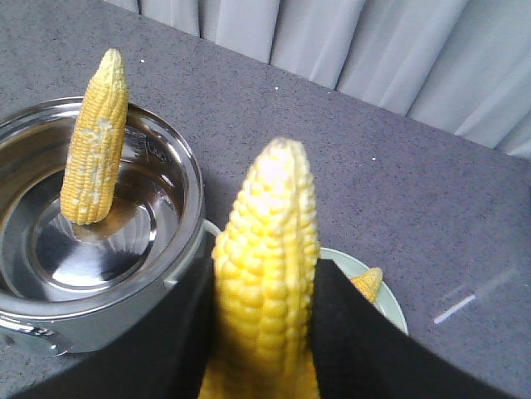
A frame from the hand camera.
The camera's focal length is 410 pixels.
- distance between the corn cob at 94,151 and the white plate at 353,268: 308 millimetres
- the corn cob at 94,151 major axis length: 178 millimetres
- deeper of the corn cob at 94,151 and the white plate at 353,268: The white plate
